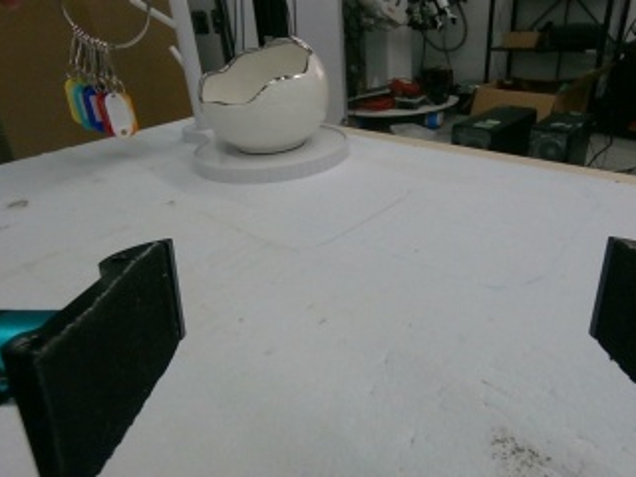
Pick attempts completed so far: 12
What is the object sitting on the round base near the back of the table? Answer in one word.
Bowl
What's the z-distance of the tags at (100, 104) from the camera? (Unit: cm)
Maybe 47.5 cm.
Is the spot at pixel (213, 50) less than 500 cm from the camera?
yes
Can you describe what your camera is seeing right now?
I'm looking across a worn white tabletop, with my two black gripper fingers at the left and right edges. Toward the back, a white bowl with a jagged silver rim sits on a round white base, and a ring of colourful key tags hangs to its left. Behind the table is a cluttered room with shelves, a cardboard box and dark equipment.
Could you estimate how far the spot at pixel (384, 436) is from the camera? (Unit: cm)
Looks like 16.3 cm.
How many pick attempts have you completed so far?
I have completed 12 pick attempts so far.
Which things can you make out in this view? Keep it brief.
White bowl, round base, colourful key tags, metal ring, tabletop, cardboard box, shelves
